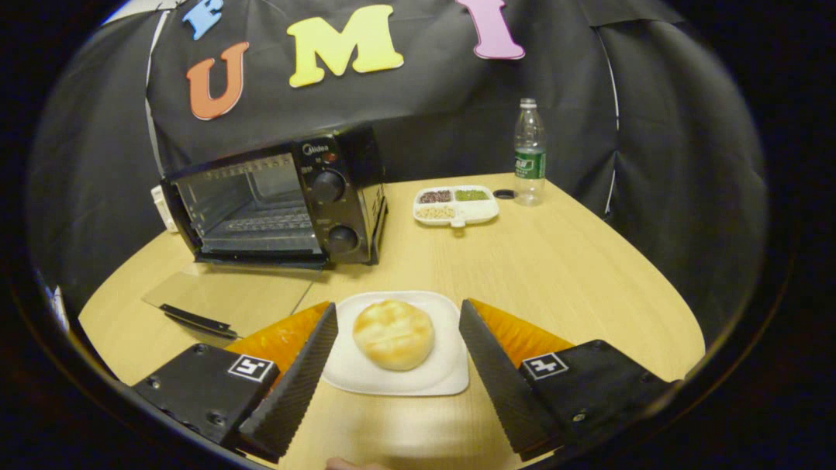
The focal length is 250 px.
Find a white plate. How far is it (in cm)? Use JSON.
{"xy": [475, 212], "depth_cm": 41.5}
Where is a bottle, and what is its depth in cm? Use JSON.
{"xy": [530, 134], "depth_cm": 36.7}
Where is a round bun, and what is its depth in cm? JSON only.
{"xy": [392, 326], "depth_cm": 18.8}
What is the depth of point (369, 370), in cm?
17.7
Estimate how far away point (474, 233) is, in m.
0.380
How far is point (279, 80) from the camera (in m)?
0.634
